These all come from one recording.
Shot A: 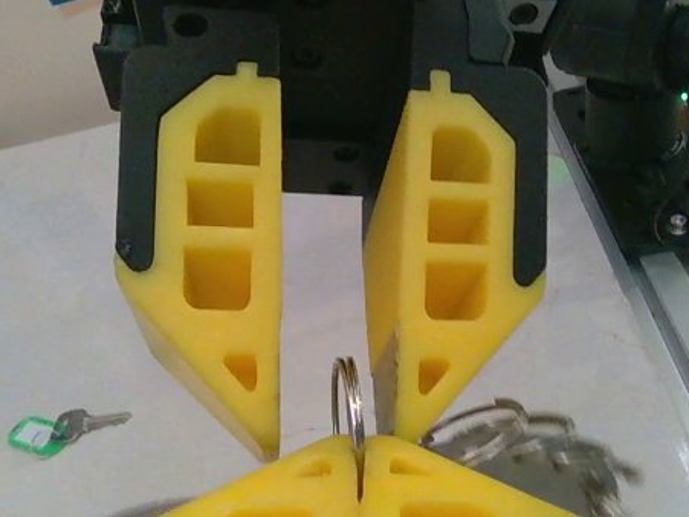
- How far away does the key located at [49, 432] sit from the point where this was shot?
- 396 mm
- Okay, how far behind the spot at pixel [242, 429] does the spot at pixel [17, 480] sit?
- 283 mm
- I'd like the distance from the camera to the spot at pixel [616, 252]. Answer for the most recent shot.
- 385 mm
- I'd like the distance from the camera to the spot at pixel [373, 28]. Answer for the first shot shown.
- 119 mm
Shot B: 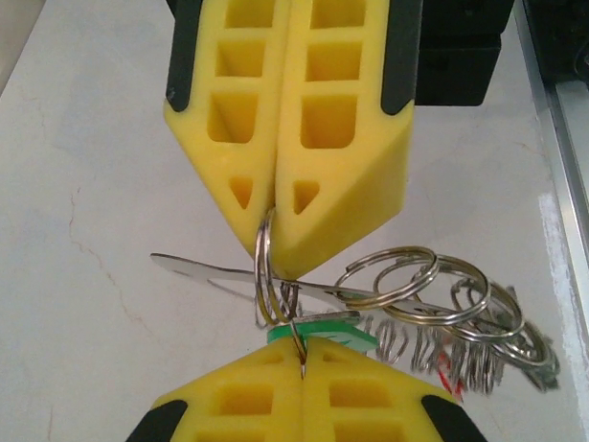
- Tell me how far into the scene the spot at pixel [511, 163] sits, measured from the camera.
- 295 mm
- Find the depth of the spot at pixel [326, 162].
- 69 mm
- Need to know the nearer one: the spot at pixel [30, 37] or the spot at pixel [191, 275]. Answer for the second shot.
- the spot at pixel [191, 275]
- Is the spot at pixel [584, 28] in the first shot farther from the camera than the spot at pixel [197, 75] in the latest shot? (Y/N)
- Y
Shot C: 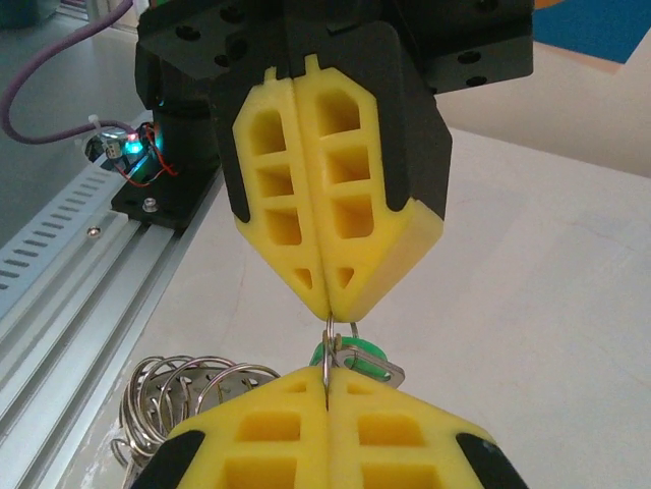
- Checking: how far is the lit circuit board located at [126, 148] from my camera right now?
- 381 mm
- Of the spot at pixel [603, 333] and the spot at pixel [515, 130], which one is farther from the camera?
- the spot at pixel [515, 130]
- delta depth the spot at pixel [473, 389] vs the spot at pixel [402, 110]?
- 214 mm
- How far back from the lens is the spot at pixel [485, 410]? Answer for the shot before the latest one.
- 238 mm
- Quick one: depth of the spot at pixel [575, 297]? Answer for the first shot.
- 367 mm
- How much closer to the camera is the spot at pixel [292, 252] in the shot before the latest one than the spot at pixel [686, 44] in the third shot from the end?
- 256 mm
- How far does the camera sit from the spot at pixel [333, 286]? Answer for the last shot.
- 99 mm
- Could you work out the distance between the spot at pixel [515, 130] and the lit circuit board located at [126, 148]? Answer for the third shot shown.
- 596 mm
